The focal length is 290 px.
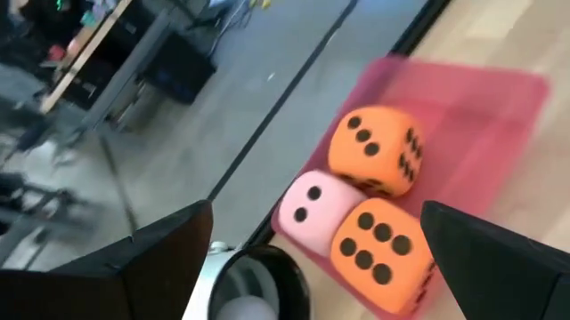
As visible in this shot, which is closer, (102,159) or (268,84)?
(268,84)

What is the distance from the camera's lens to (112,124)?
270.7 centimetres

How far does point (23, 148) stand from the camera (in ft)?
10.786

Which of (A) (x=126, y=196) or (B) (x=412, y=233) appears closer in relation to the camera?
(B) (x=412, y=233)

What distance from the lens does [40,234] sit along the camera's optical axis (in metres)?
2.543

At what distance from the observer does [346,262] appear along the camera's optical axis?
26.6 cm

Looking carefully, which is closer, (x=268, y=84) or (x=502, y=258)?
(x=502, y=258)

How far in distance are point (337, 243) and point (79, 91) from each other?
2772 mm

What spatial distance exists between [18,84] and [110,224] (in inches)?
53.33

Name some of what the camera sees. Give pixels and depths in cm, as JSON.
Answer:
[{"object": "pale pink die", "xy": [309, 206], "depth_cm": 30.9}]

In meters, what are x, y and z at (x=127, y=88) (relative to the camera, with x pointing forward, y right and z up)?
(2.657, -1.482, 0.689)

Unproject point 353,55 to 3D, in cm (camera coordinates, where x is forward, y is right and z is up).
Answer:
(169.0, 38.7, 63.0)

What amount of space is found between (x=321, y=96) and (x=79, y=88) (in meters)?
2.006

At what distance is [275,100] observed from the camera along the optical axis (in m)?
1.928

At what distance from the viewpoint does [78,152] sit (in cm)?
376.6

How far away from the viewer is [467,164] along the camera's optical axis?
319 mm

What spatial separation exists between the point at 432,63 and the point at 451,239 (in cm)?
29.6

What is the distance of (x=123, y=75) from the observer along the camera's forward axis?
7.987 ft
